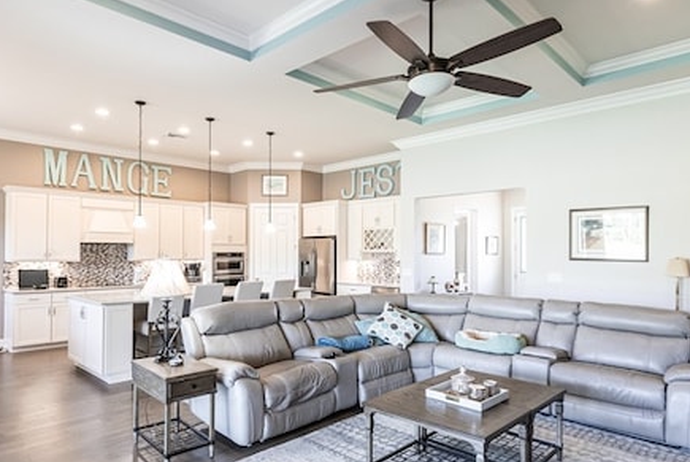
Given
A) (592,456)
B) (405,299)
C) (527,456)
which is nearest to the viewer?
(527,456)

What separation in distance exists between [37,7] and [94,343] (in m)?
3.34

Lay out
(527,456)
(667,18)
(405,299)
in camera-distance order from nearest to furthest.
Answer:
(527,456)
(667,18)
(405,299)

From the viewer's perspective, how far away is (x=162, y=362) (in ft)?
10.9

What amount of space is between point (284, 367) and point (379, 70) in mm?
3156

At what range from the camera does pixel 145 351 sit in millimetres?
5782

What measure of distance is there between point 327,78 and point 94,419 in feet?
12.9

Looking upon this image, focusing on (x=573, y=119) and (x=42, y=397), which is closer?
(x=42, y=397)

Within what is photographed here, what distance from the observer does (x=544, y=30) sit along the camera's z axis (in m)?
2.78

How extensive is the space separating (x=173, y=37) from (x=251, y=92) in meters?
1.40

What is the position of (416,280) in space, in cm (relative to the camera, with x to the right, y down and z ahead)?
(107, 76, 724)

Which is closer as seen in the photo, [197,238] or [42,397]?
[42,397]

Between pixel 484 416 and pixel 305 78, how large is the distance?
140 inches

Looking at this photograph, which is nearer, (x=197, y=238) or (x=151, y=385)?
(x=151, y=385)

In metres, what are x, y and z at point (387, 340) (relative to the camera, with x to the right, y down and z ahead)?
(0.42, 1.12, 4.76)

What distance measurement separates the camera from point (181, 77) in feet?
14.8

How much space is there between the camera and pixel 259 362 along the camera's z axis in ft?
13.0

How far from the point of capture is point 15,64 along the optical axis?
4.18 meters

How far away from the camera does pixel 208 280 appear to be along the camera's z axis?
8.52m

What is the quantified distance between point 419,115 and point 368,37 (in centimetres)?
265

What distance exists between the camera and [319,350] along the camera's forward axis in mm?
4162

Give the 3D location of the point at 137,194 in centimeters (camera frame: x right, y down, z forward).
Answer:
(-364, -63, 792)

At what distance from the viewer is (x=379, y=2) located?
3236 mm
